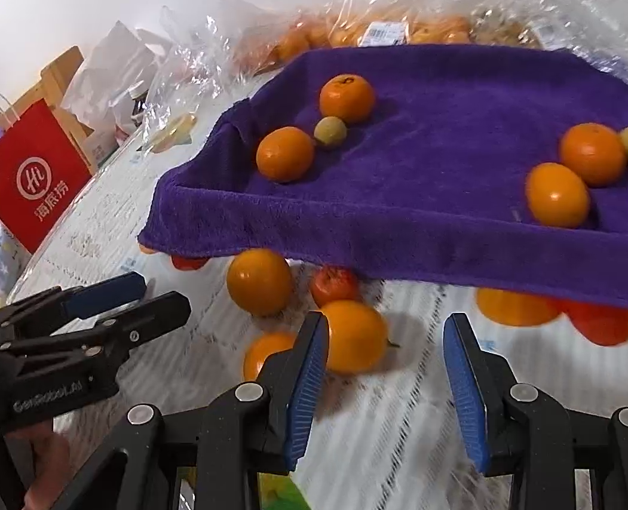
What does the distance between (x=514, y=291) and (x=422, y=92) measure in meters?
0.199

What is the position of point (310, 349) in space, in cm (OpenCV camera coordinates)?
(-0.1, 2.5, 9.6)

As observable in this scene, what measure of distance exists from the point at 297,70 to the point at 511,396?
32.9 cm

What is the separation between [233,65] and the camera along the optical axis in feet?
1.211

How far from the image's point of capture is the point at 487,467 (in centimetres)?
5.8

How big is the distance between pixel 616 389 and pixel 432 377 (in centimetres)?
8.3

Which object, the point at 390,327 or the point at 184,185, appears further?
the point at 184,185

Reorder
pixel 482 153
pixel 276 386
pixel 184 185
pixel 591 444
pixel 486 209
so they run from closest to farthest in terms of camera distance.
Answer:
pixel 591 444, pixel 276 386, pixel 486 209, pixel 482 153, pixel 184 185

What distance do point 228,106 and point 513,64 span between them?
0.297 m

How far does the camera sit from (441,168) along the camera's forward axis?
0.215 meters

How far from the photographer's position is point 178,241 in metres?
0.242

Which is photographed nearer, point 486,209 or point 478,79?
point 486,209

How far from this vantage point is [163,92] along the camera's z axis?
1.225 ft

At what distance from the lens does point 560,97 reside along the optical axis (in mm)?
223

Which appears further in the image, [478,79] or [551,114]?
[478,79]

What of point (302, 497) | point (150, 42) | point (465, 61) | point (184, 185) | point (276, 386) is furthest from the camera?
point (150, 42)

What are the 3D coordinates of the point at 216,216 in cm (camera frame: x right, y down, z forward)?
(-6.0, -2.2, 21.9)

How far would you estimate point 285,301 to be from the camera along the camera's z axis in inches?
7.18

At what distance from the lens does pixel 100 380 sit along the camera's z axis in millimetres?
126

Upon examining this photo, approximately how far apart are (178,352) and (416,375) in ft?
0.425

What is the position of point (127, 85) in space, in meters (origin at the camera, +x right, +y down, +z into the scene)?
(-0.331, -0.273, 0.521)

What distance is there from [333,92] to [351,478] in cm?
24.5

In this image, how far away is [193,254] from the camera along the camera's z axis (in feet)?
0.778
